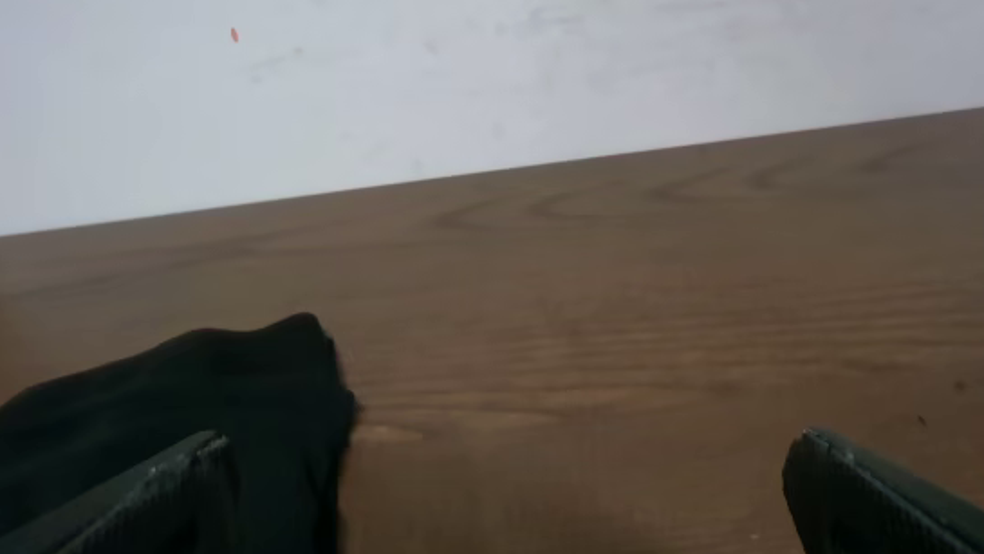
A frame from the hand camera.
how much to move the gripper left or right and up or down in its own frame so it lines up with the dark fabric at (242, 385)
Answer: left 14.5 centimetres and down 12.9 centimetres
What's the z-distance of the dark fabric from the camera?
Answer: 31.3 centimetres
